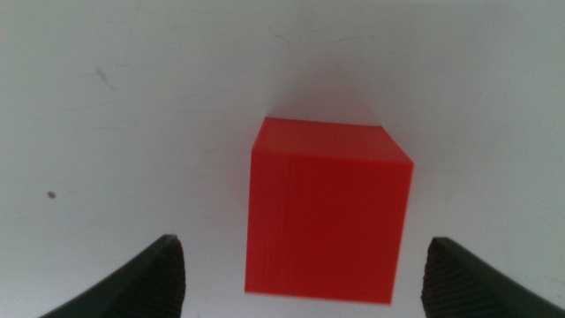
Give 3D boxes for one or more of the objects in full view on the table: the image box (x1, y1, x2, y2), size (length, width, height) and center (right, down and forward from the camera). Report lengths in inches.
- red cube: [245, 117, 413, 304]; [2.0, 1.9, 2.0]; [0.5, 0.6, 5.7] in

